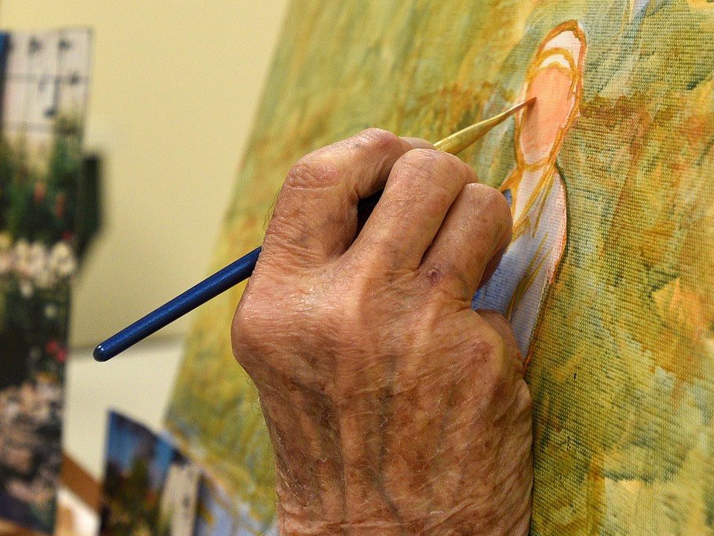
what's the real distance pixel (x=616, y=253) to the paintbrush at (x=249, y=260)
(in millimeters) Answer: 118mm
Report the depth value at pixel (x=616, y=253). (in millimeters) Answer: 421mm
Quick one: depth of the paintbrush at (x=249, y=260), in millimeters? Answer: 455mm
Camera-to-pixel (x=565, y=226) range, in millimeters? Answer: 445mm
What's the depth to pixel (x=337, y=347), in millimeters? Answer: 416mm
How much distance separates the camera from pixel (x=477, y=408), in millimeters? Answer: 418mm
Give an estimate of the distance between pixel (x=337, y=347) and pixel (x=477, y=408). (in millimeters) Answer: 46mm
